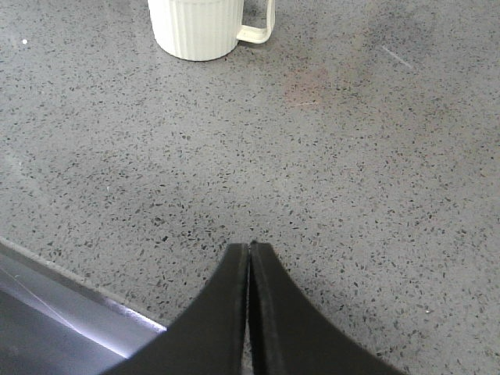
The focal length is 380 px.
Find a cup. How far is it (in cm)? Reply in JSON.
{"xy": [197, 30], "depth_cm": 29.9}
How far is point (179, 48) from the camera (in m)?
0.314
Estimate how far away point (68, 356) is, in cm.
20.1
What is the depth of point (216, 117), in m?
0.292
